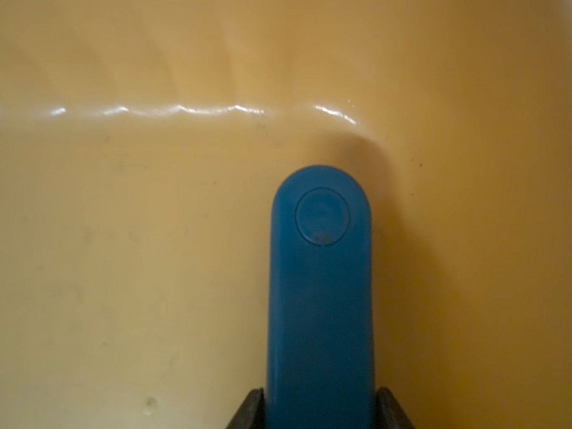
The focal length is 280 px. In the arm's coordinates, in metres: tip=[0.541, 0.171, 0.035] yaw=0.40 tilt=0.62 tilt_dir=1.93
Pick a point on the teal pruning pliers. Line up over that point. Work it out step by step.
Teal pruning pliers: pixel (320, 300)
Going straight down, the gripper lands at: (322, 405)
Gap right in the image ≈ -0.001 m
Gap up in the image ≈ 0.033 m
Image right, in the arm's axes = (cos(yaw), sin(yaw)) = (cos(0.40), sin(0.40)) = (0.921, 0.389)
Image up, in the arm's axes = (-sin(yaw), cos(yaw)) = (-0.389, 0.921)
Move = gap right × image right + gap up × image up = -0.001 × (0.921, 0.389) + 0.033 × (-0.389, 0.921) = (-0.014, 0.030) m
New position = tip + move = (0.541, 0.171) + (-0.014, 0.030) = (0.527, 0.201) m
Length of the move = √((-0.014)² + 0.030²) = 0.033 m
Lined up to begin with (within 0.02 m)? 0.033 ≥ 0.02, so no
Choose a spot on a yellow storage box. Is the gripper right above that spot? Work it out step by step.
Yellow storage box: pixel (100, 258)
Going straight down, the gripper lands at: (322, 405)
Gap right in the image ≈ -0.082 m
Gap up in the image ≈ 0.045 m
Image right, in the arm's axes = (cos(yaw), sin(yaw)) = (cos(0.40), sin(0.40)) = (0.921, 0.389)
Image up, in the arm's axes = (-sin(yaw), cos(yaw)) = (-0.389, 0.921)
Move = gap right × image right + gap up × image up = -0.082 × (0.921, 0.389) + 0.045 × (-0.389, 0.921) = (-0.093, 0.010) m
New position = tip + move = (0.541, 0.171) + (-0.093, 0.010) = (0.448, 0.181) m
Length of the move = √((-0.093)² + 0.010²) = 0.094 m
Lined up (within 0.02 m)? 0.094 ≥ 0.02, so no
